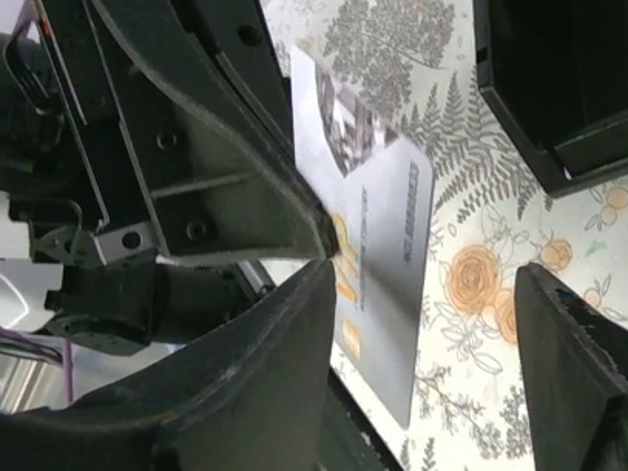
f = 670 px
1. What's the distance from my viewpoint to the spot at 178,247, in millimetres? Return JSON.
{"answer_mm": 219}
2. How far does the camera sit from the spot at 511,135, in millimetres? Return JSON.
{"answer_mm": 297}
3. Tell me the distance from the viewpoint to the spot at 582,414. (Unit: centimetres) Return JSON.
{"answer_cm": 7.8}
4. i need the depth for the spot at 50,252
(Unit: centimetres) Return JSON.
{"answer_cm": 36.9}
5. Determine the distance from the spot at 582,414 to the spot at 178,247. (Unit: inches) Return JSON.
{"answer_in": 6.3}
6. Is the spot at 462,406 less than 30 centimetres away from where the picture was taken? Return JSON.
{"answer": false}
